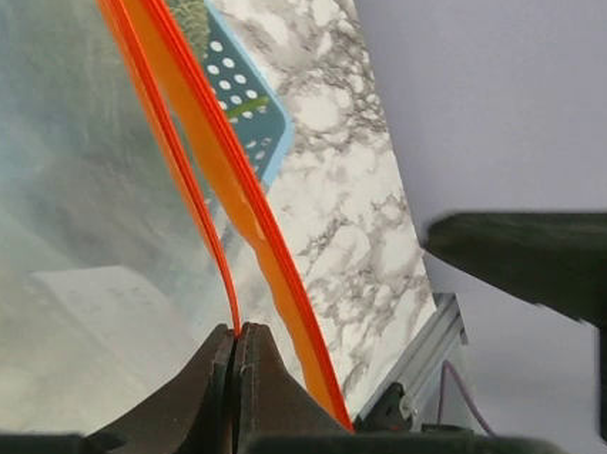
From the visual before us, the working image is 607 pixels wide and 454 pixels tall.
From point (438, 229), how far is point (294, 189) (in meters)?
0.429

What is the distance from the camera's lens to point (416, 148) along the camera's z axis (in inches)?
30.88

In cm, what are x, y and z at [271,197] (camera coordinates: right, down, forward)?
(-3.2, -2.9, 54.9)

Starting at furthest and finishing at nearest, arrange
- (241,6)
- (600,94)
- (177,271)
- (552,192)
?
1. (552,192)
2. (600,94)
3. (241,6)
4. (177,271)

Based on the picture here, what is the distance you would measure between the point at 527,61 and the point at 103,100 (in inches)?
19.69

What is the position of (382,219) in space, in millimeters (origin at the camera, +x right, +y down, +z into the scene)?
(99, -8, 717)

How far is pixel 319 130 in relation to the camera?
625 millimetres

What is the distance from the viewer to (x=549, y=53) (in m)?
0.661

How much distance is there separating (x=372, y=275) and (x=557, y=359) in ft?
1.062

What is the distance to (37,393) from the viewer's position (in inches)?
13.43

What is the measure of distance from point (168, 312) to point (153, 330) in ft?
0.066

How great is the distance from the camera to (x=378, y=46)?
75.4 cm

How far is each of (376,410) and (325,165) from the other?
11.61 inches

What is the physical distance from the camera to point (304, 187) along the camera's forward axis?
1.938 feet

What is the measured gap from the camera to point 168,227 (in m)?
0.437

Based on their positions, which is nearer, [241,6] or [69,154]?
[69,154]

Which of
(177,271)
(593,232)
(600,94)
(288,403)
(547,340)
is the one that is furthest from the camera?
(547,340)

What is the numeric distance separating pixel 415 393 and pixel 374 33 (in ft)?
1.565

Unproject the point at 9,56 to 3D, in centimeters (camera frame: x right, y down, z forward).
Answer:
(-18.6, -10.8, 34.7)

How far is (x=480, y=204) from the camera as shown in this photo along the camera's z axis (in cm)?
77.0

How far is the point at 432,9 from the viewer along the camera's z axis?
70.5cm

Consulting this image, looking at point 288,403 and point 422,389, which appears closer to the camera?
point 288,403

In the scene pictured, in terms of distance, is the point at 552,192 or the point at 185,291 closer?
the point at 185,291
